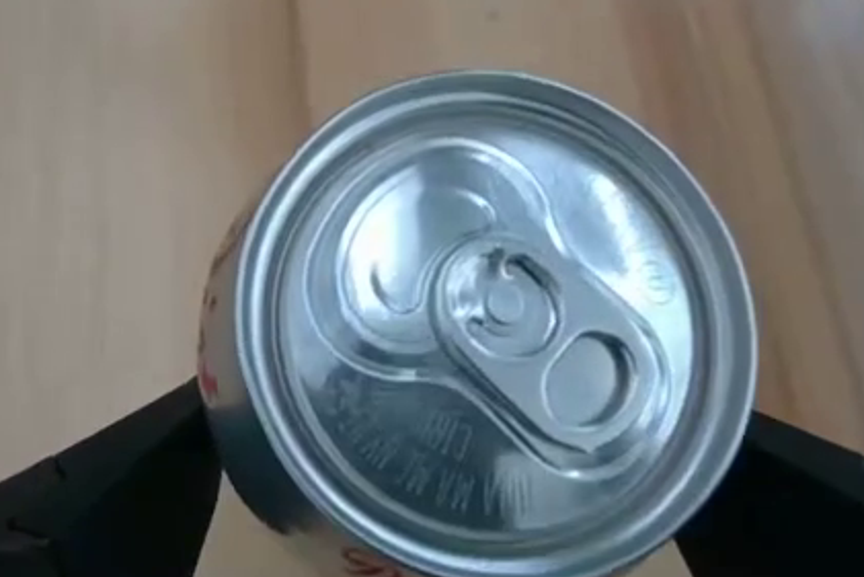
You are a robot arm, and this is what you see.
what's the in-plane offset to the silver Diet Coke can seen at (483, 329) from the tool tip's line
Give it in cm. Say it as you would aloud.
zero centimetres to the right / three centimetres up

